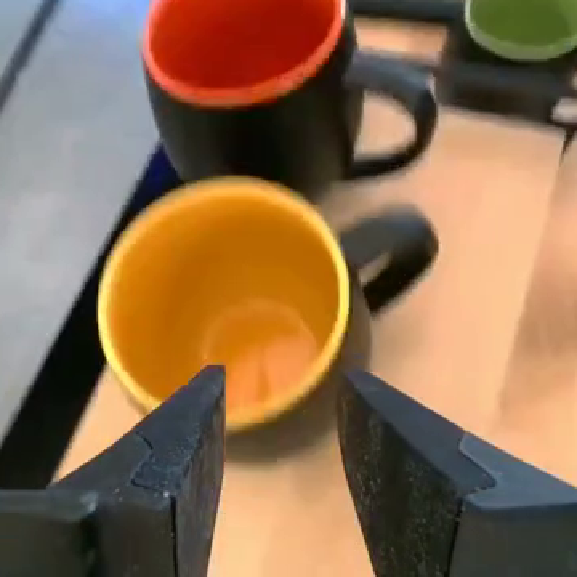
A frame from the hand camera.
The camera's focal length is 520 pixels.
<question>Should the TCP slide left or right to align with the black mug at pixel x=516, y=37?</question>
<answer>right</answer>
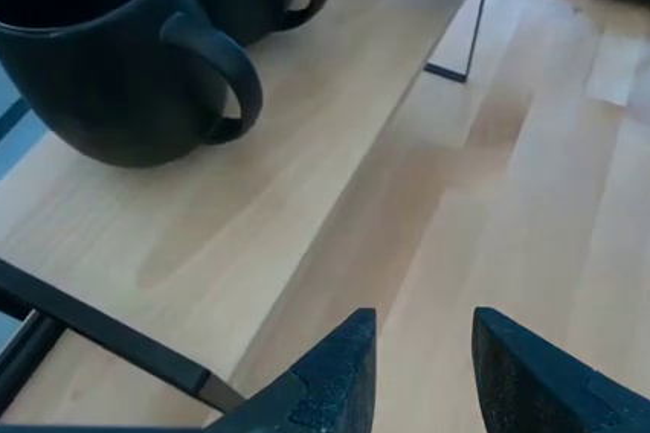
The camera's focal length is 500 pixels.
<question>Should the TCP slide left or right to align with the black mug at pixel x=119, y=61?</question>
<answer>left</answer>
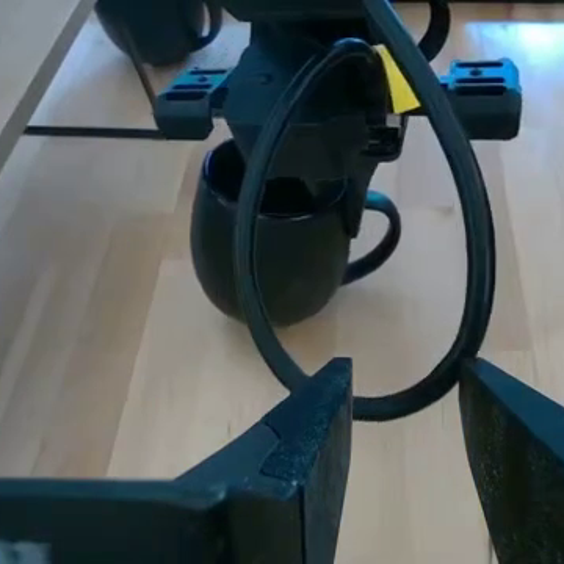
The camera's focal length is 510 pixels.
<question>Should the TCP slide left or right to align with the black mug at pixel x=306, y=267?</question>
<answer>left</answer>
